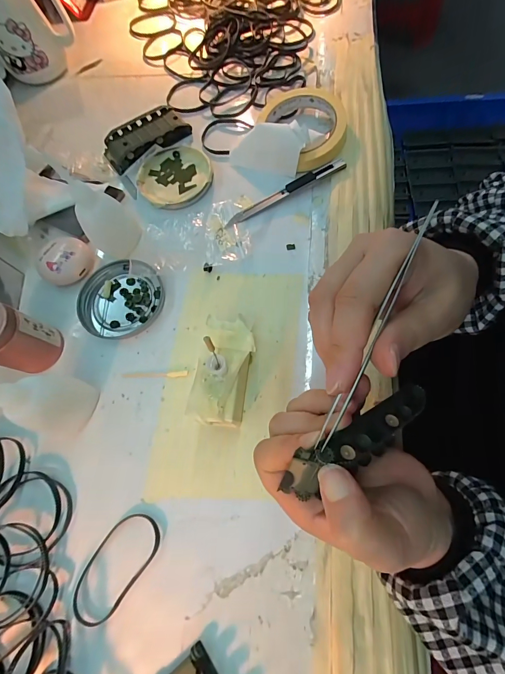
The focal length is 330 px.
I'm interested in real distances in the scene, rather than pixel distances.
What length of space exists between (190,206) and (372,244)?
0.246 metres

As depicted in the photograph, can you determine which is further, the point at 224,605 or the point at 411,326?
the point at 224,605

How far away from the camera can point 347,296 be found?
0.149 meters

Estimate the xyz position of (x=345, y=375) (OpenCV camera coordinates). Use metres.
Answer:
(0.043, 0.016, 0.146)

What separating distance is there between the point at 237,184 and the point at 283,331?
176 millimetres

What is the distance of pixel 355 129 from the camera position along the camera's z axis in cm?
34.6

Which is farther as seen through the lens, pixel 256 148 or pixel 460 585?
pixel 256 148

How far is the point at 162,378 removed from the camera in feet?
1.002

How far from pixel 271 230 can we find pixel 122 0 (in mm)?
480

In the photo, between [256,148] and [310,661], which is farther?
[256,148]

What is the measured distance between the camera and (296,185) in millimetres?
335

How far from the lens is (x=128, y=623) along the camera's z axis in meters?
0.256

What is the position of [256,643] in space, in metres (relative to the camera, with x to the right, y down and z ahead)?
(0.006, 0.205, 0.238)

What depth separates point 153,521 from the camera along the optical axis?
0.893 feet

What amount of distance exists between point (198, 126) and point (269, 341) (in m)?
0.286

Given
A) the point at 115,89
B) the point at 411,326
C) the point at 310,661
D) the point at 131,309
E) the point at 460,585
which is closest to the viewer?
the point at 411,326

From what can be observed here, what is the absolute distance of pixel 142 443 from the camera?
0.294 m

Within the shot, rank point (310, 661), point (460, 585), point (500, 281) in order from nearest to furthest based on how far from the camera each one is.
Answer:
point (460, 585) < point (500, 281) < point (310, 661)

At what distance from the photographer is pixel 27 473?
0.976 feet

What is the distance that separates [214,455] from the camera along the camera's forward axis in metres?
0.278

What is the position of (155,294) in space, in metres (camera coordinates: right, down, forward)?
(-0.089, -0.044, 0.333)

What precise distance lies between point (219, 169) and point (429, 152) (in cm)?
56.9

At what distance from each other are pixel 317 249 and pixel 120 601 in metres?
0.320
